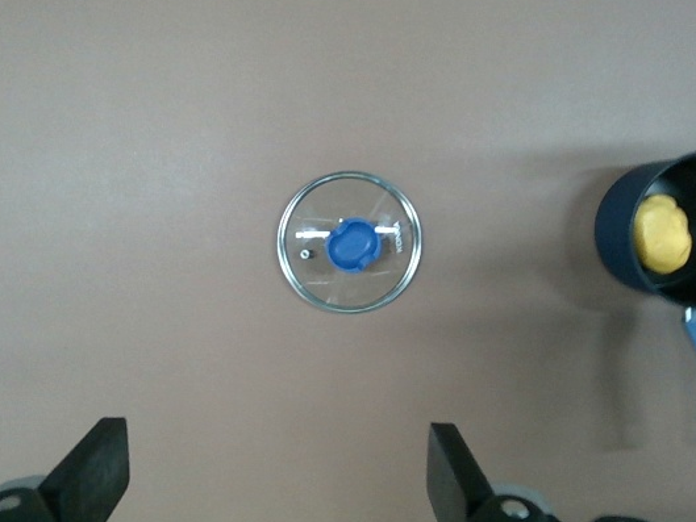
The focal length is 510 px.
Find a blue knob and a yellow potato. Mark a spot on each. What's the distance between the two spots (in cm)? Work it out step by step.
Blue knob: pixel (354, 246), depth: about 55.9 cm
Yellow potato: pixel (662, 226), depth: about 55.9 cm
Gap across the image: about 34.2 cm
Depth gap = 55.9 - 55.9 = 0.0 cm
Distance = sqrt(gap across the image^2 + depth gap^2) = sqrt(34.2^2 + 0.0^2) = 34.2 cm
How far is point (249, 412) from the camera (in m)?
0.638
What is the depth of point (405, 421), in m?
0.636
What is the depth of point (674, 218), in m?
0.560
